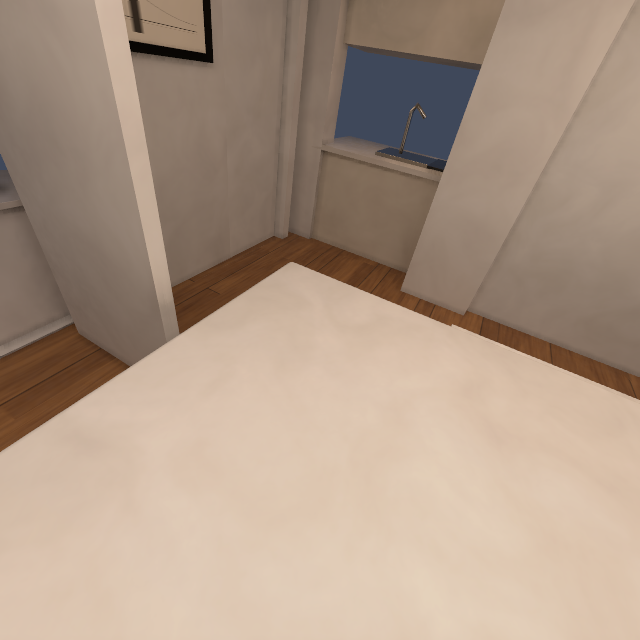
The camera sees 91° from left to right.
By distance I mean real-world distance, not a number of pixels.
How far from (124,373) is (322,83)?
2.670 m

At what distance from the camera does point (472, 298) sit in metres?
2.520

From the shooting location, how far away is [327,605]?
65.1 cm

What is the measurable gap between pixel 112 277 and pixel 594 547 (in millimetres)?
1835

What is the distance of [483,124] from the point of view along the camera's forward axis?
6.411 ft

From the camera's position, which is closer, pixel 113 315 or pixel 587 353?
pixel 113 315

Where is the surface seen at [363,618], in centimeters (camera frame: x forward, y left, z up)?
(64.3, -8.9, -60.9)

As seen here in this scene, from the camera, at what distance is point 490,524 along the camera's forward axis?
822mm

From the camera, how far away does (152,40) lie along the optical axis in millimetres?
1537

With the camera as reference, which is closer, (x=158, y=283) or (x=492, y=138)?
(x=158, y=283)

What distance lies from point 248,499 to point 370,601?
0.342 meters

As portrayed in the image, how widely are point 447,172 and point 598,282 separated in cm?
127.5

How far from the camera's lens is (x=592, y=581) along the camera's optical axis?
75.4 centimetres

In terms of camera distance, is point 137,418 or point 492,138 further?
point 492,138

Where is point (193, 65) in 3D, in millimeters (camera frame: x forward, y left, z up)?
(1807, 725, 1458)

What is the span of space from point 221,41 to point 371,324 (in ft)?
6.388

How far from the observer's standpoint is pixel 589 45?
1.601 m

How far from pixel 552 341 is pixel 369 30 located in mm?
2749

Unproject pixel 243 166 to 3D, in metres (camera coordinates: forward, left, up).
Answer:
(2.490, 0.604, 1.212)

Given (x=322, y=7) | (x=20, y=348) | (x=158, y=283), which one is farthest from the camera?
(x=322, y=7)

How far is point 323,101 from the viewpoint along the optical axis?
2.616 m

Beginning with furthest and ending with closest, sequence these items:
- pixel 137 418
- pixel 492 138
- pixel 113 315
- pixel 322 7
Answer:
pixel 322 7 > pixel 492 138 > pixel 113 315 > pixel 137 418

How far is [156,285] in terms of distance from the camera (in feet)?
3.972
